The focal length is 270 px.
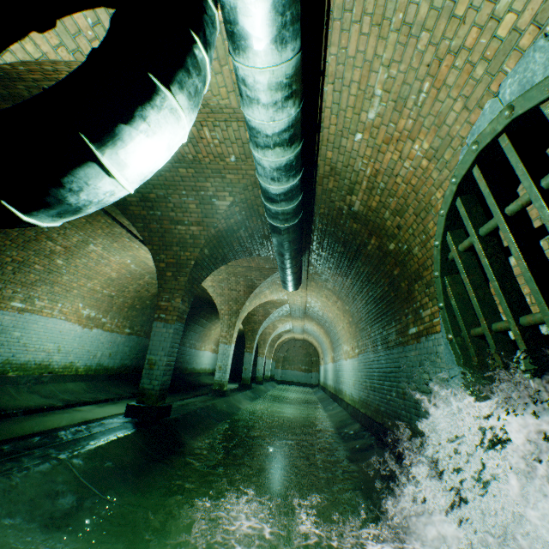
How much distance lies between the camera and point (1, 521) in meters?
2.12

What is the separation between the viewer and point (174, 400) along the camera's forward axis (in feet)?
36.4

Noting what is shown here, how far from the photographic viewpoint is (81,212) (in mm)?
1662

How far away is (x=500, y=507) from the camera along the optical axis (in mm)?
2098

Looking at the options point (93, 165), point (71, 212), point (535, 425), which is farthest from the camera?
point (535, 425)

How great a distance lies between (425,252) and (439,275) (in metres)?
1.47

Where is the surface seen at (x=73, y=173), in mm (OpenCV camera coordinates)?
(-1056, -529, 1440)

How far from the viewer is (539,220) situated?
7.22 ft

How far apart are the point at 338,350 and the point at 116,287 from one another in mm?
10459

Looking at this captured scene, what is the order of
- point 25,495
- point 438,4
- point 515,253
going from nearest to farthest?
point 515,253, point 438,4, point 25,495

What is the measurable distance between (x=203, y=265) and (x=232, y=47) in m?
4.65

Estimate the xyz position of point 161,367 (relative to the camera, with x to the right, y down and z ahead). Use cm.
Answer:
(-225, 186, 548)

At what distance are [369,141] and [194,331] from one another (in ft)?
58.4

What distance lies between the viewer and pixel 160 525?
266 centimetres

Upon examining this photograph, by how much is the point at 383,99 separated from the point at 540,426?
330 cm

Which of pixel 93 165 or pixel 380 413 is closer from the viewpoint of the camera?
pixel 93 165

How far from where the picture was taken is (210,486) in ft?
12.5

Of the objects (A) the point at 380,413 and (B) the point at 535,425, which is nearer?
(B) the point at 535,425

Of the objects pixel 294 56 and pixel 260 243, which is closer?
pixel 294 56

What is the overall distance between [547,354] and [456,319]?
2.72ft

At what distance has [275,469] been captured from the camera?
15.6ft

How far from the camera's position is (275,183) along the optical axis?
11.5 feet

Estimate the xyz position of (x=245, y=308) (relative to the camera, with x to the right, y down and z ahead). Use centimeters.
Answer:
(-115, 135, 1094)
